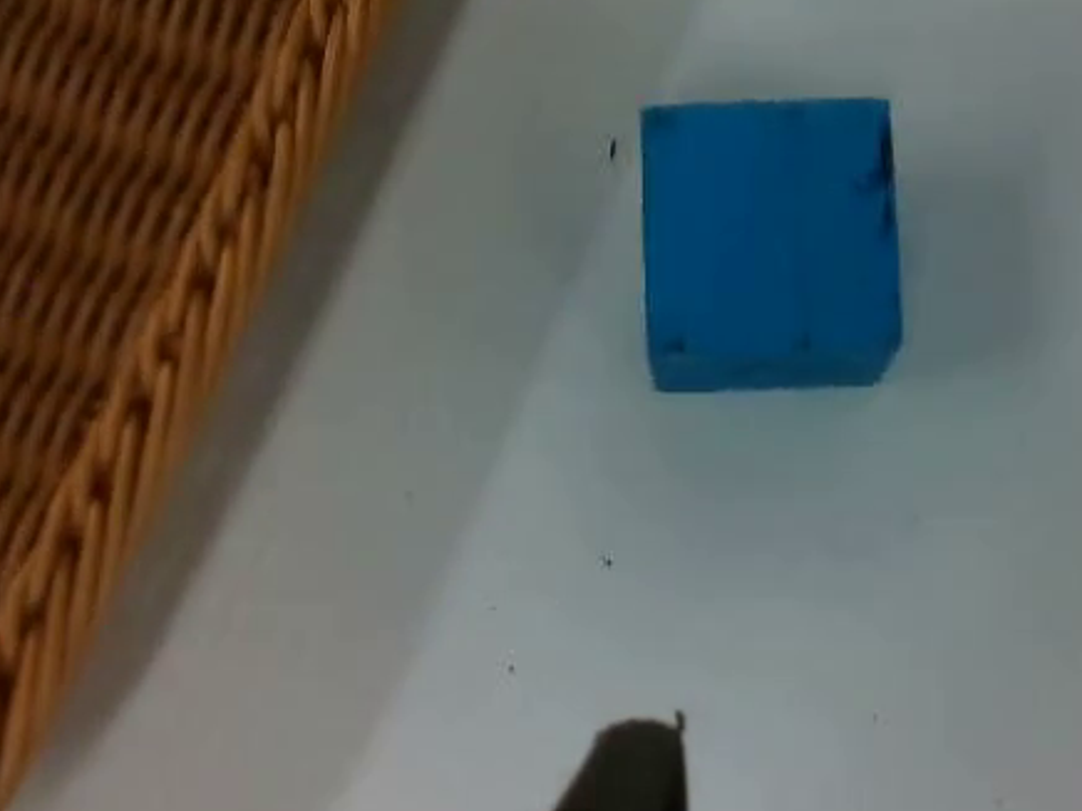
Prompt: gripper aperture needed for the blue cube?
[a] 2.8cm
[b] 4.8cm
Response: b

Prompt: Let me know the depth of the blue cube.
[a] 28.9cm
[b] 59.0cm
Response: a

